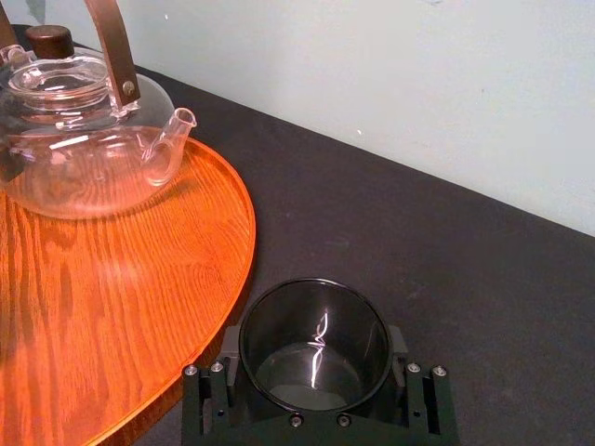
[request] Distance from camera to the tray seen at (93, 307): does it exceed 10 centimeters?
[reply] yes
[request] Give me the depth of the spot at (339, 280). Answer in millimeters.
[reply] 257 millimeters
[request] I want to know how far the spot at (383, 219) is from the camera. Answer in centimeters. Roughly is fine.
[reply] 31 centimeters
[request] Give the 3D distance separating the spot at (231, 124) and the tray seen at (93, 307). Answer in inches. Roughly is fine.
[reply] 10 inches
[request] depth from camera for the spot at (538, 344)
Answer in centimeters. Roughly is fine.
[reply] 23 centimeters
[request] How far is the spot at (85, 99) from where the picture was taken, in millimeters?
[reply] 247 millimeters
